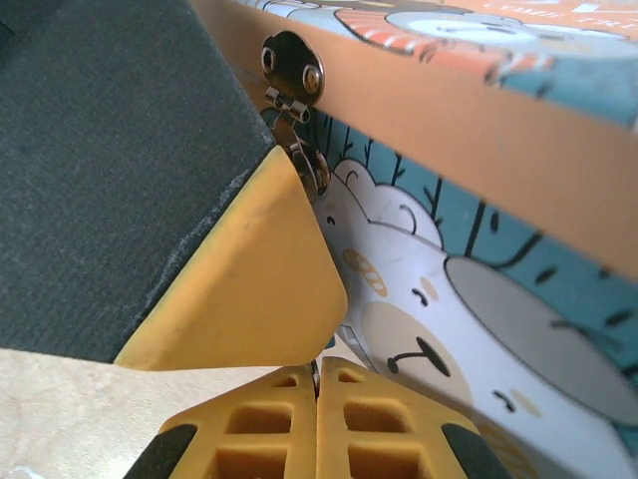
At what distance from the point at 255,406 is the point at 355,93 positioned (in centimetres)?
5.8

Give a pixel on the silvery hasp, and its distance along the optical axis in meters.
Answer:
(293, 65), 0.075 meters

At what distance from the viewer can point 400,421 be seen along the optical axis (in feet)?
0.232

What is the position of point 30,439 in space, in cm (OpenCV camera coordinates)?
(-13.2, 9.3, 18.0)

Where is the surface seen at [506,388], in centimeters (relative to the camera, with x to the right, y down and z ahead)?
(2.9, 2.3, 6.0)

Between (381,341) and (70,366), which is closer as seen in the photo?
(381,341)

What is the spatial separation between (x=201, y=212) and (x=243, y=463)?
0.131 feet

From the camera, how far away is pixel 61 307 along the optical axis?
0.051 metres

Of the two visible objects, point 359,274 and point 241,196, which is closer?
point 241,196

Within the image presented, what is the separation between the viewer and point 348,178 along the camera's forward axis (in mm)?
75

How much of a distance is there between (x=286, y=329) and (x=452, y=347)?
29 millimetres

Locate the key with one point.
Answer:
(312, 367)

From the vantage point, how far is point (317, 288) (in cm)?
6.8

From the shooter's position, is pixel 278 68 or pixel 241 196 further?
pixel 278 68

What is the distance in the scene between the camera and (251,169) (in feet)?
0.185

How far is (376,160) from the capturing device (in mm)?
64

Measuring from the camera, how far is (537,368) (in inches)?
2.13

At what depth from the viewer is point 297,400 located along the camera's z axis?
0.072 meters
